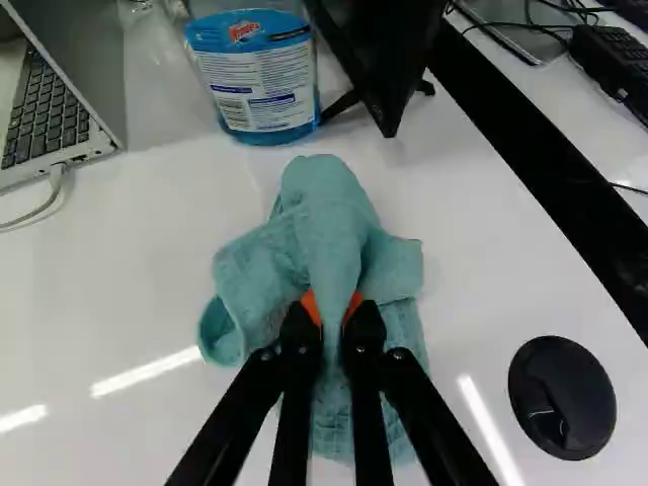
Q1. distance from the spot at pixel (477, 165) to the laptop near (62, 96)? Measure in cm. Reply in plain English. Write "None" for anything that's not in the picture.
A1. Close to 50.0 centimeters.

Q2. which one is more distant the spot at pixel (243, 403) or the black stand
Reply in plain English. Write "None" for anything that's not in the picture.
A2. The black stand is further away.

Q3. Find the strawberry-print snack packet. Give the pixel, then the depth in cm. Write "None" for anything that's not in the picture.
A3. None

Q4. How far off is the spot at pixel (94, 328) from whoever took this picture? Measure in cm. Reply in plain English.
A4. 20.0 centimeters, roughly.

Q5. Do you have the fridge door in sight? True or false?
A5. false

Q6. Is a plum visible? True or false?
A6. false

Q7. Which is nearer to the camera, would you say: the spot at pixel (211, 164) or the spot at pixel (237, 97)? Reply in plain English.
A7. Looks like the spot at pixel (237, 97).

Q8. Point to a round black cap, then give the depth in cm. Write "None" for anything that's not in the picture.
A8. (561, 397), 18.2 centimeters

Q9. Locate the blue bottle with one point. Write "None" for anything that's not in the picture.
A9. (257, 76)

